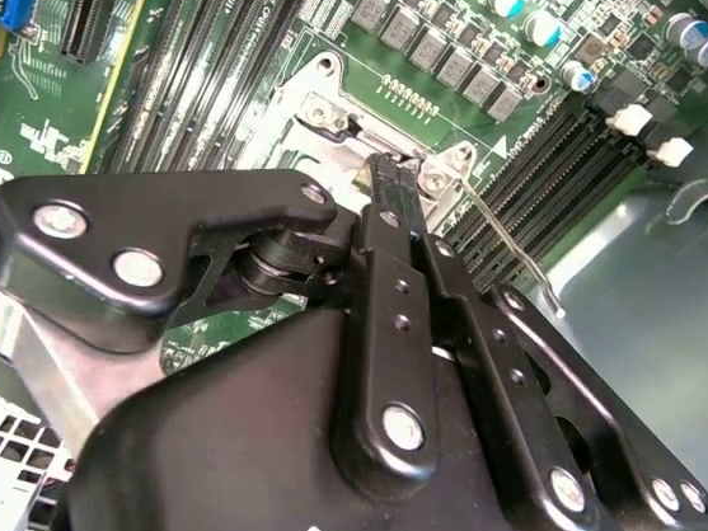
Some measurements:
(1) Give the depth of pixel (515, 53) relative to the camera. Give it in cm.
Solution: It's roughly 16cm from the lens.
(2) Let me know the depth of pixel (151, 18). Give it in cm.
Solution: About 15cm from the camera.
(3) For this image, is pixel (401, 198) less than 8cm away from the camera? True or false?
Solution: false
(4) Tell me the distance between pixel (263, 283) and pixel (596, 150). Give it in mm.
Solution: I get 131mm.
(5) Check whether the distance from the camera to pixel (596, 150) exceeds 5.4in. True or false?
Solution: true
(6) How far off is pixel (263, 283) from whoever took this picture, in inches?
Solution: It's about 4in away.
